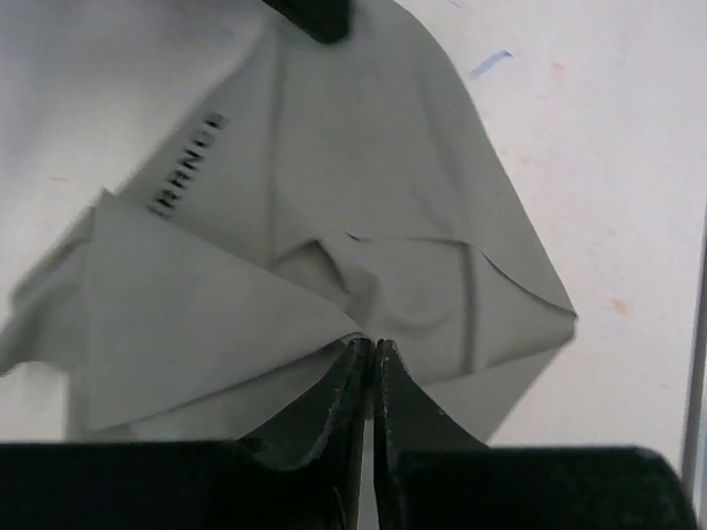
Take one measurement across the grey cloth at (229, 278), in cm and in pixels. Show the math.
Real size: about 19.0 cm
Opposite edges: (56, 364), (492, 149)
Apparent size = sqrt((492 - 56)^2 + (364 - 149)^2) = 486 px
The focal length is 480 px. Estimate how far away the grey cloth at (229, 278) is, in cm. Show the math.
Depth = focal length * real size / apparent size = 480 * 19.0 / 486 = 18.8 cm
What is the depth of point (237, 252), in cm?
18.1
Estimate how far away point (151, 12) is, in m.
0.18
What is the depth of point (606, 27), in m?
0.24
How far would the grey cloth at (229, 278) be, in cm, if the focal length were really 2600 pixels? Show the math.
Depth = focal length * real size / apparent size = 2600 * 19.0 / 486 = 101.6 cm
